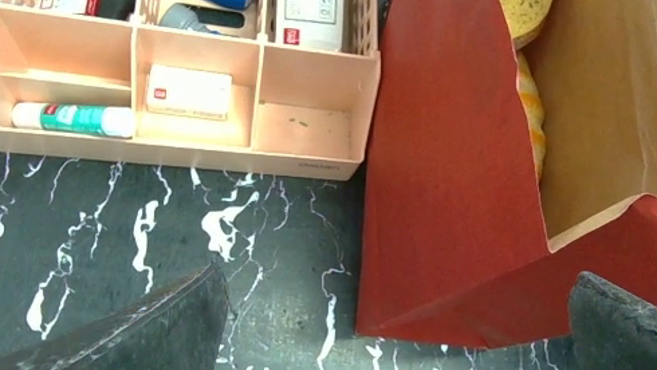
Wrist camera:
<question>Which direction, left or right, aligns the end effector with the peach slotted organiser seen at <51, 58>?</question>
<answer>left</answer>
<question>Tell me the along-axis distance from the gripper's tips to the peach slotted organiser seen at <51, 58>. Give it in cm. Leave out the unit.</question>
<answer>25.1</answer>
